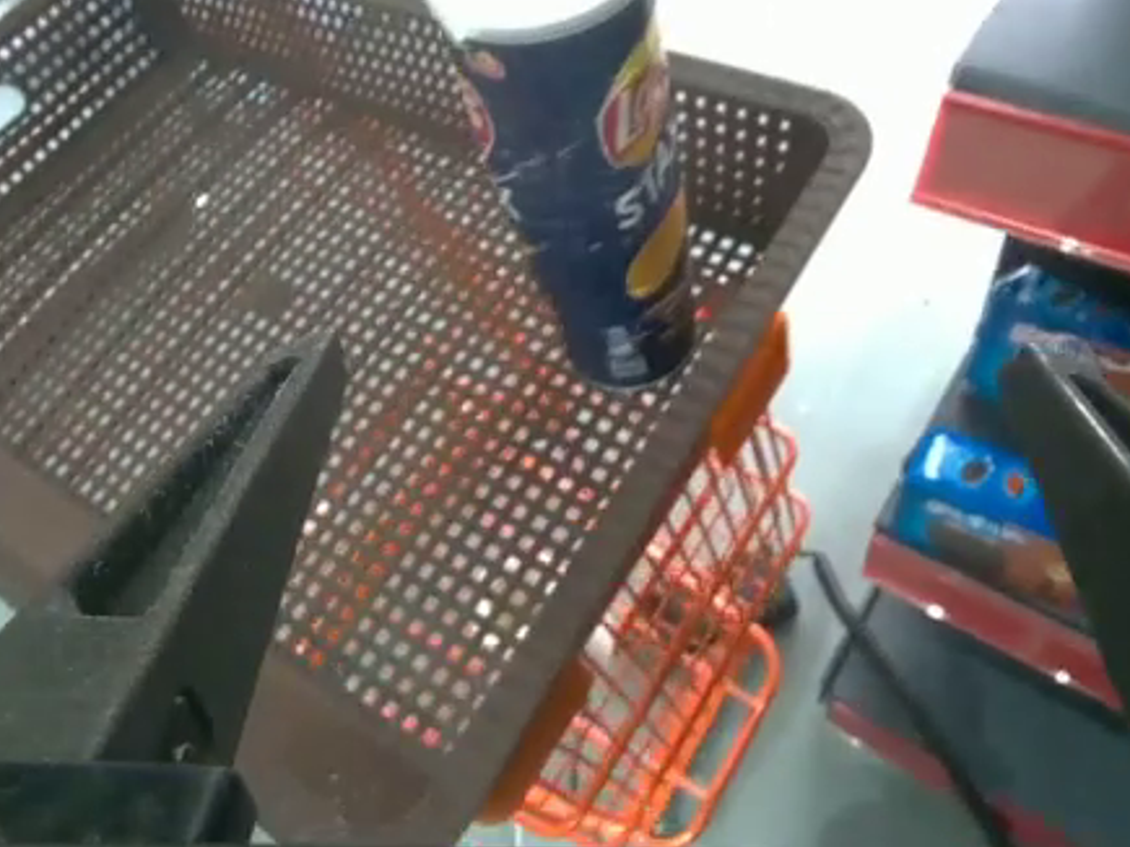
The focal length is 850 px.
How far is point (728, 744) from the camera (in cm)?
98.0
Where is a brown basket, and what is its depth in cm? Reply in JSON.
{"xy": [37, 250], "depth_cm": 50.1}
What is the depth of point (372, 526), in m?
0.394
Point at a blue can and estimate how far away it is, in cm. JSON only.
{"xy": [583, 172], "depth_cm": 26.8}
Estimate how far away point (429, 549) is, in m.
0.384
